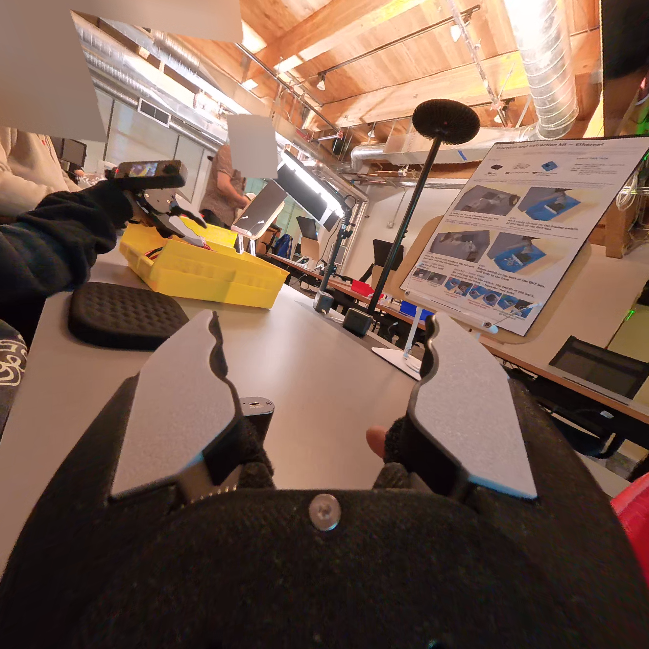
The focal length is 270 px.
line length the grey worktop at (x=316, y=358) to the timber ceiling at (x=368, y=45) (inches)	175.8
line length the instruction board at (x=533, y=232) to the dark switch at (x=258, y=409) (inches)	24.8
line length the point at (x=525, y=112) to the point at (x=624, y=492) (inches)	167.9
